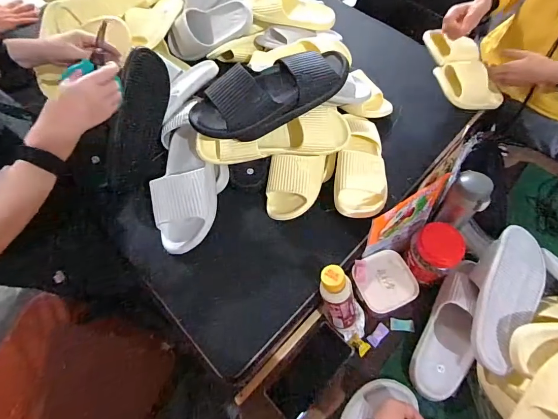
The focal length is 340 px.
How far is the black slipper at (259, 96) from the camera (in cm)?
64.4
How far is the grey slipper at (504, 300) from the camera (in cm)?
63.9
